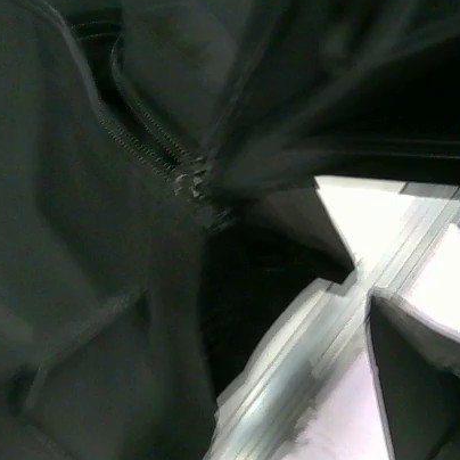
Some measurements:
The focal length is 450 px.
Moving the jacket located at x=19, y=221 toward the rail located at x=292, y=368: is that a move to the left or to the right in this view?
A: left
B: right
B: right
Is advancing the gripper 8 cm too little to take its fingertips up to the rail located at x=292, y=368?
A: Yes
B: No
B: No
